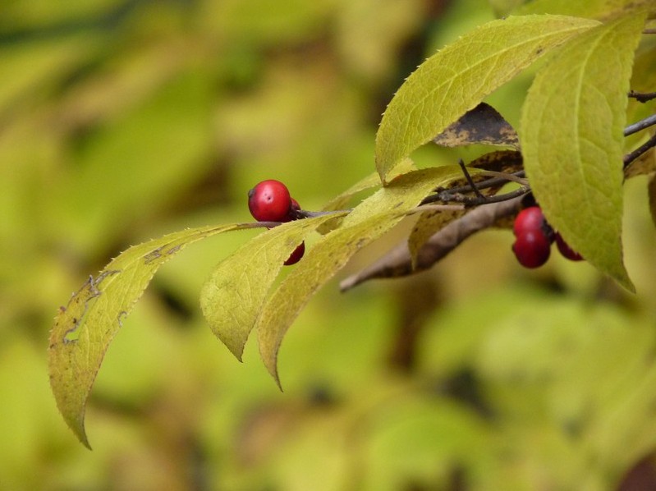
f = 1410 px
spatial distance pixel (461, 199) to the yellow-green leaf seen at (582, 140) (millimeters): 45
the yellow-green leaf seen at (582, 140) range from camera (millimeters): 248
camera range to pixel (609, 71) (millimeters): 252
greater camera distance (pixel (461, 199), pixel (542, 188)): pixel (461, 199)
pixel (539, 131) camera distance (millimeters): 251
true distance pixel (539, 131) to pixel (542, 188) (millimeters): 10
